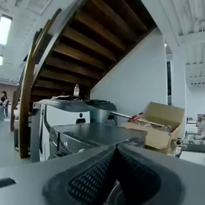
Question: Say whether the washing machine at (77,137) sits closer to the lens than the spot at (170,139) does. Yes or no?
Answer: Yes.

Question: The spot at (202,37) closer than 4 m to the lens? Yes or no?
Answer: Yes.

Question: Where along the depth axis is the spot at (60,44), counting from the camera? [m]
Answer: 1.50 m.

